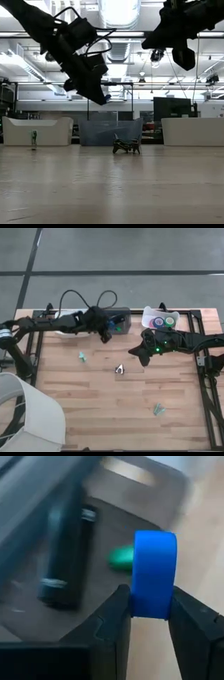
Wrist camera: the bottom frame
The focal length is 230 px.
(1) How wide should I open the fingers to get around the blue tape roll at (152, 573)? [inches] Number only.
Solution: 0.7
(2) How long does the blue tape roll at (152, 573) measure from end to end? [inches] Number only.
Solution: 1.4
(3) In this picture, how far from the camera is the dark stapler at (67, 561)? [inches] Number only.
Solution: 8.8
